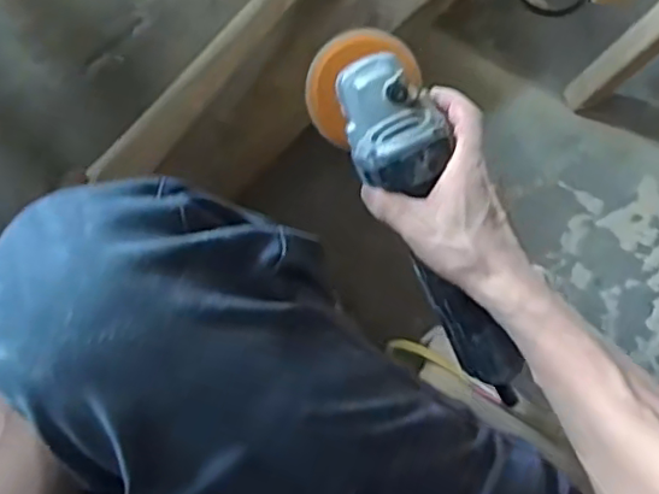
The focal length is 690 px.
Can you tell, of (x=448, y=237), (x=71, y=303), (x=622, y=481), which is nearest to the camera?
(x=71, y=303)

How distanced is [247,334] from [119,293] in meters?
0.062

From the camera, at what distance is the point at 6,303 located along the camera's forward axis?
28.2cm

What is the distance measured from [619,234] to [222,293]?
0.679 meters

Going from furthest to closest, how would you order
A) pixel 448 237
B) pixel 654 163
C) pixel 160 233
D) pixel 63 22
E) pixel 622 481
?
pixel 654 163, pixel 63 22, pixel 448 237, pixel 622 481, pixel 160 233

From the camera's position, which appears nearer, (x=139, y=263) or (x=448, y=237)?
(x=139, y=263)

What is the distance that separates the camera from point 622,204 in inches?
33.92

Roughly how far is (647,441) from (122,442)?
0.950 feet

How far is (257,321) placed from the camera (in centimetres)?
31.9

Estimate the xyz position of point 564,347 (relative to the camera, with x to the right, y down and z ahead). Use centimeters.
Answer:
(15.1, 6.4, 43.6)

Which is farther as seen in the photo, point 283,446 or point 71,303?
point 283,446

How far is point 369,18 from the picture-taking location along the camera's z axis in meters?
0.774

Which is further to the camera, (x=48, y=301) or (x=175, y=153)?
(x=175, y=153)

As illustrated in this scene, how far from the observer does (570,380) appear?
0.431m

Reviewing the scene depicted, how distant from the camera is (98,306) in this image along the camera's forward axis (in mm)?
280

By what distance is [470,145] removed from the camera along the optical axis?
19.10 inches

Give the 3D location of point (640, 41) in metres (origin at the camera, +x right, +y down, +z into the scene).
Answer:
(0.341, -0.225, 0.744)

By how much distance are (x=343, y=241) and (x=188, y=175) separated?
0.202 metres

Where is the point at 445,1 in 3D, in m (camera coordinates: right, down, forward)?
(0.135, -0.285, 0.795)

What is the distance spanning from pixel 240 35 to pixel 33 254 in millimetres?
460

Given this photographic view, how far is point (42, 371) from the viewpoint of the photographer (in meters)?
0.279

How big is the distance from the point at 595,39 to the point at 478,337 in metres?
0.529

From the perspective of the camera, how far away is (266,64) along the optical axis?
72.9cm
